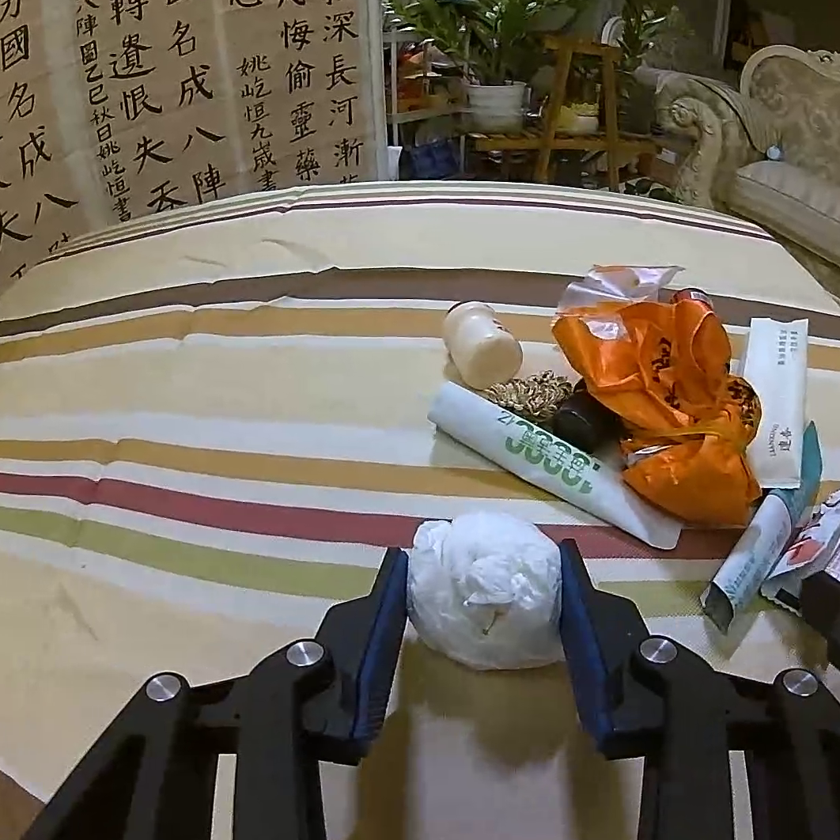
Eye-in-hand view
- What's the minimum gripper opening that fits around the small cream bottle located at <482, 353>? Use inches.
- Somewhere near 0.9 inches.
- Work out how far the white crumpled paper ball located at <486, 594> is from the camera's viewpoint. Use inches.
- It's about 4.1 inches away.
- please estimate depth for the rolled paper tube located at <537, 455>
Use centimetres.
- Depth: 15.8 centimetres.
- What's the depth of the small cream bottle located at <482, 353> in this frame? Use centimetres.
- 18.0 centimetres, roughly.
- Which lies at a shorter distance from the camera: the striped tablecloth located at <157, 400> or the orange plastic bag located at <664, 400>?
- The orange plastic bag, it seems.
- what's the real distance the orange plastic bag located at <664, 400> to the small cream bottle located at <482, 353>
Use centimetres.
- My estimate is 6.9 centimetres.
